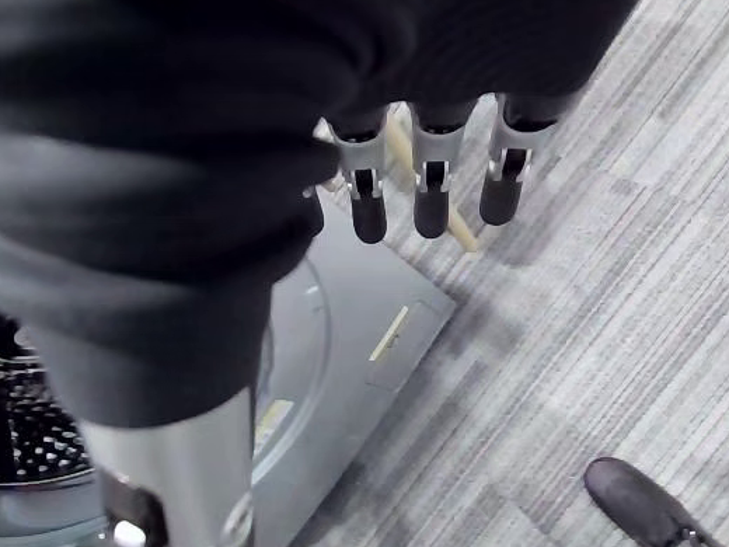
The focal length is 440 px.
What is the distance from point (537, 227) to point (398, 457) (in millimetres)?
415

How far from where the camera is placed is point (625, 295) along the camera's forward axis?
0.594 m

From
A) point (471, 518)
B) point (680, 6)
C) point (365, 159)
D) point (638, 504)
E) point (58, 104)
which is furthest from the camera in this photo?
point (680, 6)

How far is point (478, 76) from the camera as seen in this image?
0.083 m

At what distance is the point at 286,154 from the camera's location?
0.058 meters

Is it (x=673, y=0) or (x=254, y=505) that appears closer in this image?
(x=254, y=505)

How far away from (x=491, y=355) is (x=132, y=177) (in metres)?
0.652

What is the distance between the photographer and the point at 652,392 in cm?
54.1

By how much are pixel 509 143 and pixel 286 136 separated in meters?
0.097

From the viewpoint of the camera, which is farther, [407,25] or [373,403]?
[373,403]

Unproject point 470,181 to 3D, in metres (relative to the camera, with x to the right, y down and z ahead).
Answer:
(0.191, -0.164, 0.809)

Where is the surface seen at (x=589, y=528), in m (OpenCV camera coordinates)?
(0.274, 0.310, 0.521)

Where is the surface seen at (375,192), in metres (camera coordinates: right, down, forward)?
(0.004, -0.030, 0.170)

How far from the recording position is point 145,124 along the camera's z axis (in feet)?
0.157

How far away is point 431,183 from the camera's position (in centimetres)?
16.7

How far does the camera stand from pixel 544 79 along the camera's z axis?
8.7 centimetres

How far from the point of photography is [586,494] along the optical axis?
535mm

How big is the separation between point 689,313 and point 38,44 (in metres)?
0.676

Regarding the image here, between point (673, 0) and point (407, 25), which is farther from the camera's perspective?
point (673, 0)

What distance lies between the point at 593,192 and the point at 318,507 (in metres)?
0.654

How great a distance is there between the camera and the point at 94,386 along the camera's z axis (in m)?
0.057

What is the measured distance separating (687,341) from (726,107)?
332 mm

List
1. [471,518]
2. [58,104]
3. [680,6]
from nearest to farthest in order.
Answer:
[58,104], [471,518], [680,6]
